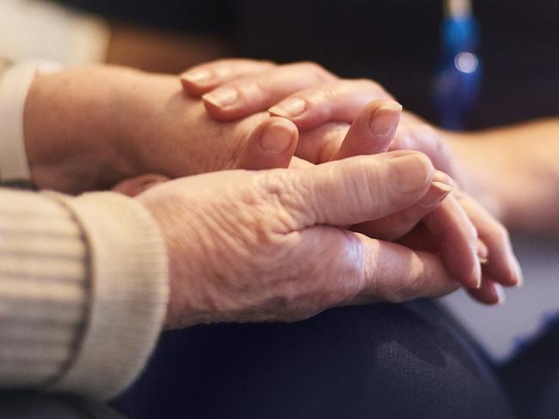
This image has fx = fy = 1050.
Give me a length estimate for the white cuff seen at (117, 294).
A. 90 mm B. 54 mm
A

